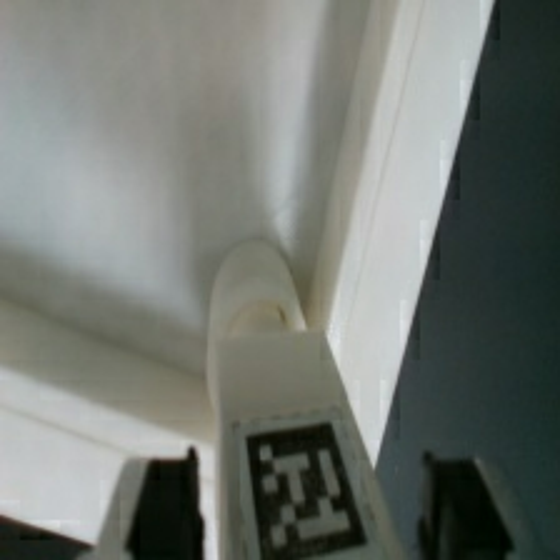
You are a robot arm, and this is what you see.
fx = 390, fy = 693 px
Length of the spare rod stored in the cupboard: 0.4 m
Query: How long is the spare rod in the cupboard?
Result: The spare rod is 0.4 m long.
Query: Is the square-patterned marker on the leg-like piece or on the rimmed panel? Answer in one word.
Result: Leg
Query: How much deeper does the spot at (536,483) sit in the image than the spot at (116,258)?
Result: Something like 0.055 meters.
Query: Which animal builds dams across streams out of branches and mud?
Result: The beaver
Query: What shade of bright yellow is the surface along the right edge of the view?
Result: That surface isn't yellow; it is a dark grey.
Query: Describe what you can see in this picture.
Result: A white leg-like piece with a black-and-white square-patterned marker sits between two dark gripper fingers, with its rounded end at the inside corner of a white panel with raised edges, against a dark surface.
